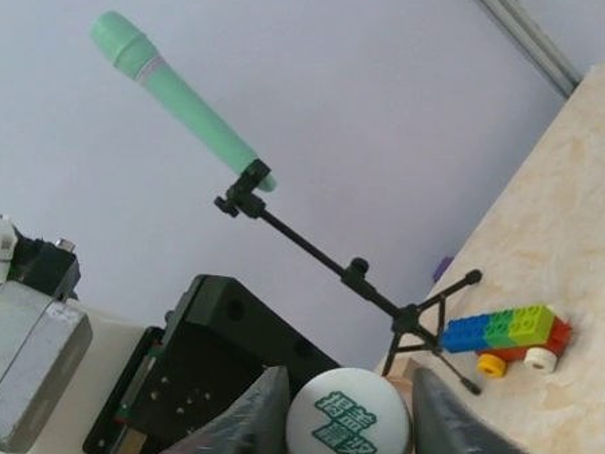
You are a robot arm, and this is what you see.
After turning this image 90 degrees to the right, is the little toy brick car located at <504, 332> in the bottom or top half?
(a) bottom (b) top
(a) bottom
If the little toy brick car located at <504, 332> were moved to the other side of the white cap located at <346, 426>, which way would it travel in the picture, left or right?
(a) left (b) right
(a) left
